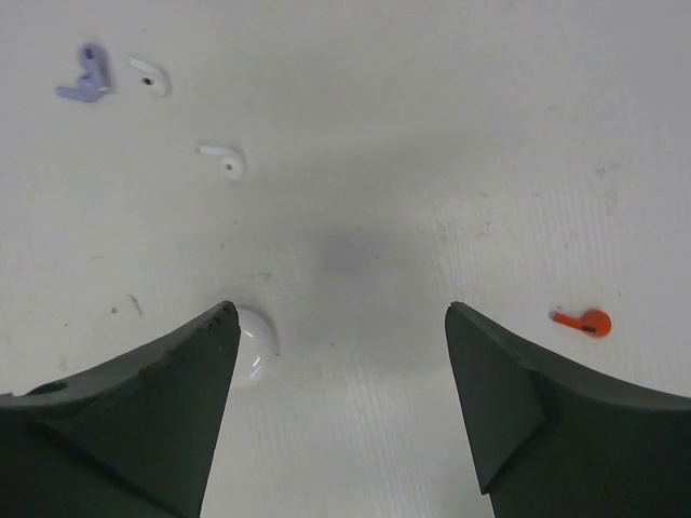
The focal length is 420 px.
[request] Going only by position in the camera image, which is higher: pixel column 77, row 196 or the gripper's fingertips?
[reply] pixel column 77, row 196
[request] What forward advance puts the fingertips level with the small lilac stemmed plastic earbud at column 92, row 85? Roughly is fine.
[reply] approximately 16 cm
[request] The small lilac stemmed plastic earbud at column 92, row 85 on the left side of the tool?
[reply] yes
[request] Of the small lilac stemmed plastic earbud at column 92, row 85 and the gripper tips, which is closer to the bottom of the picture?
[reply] the gripper tips
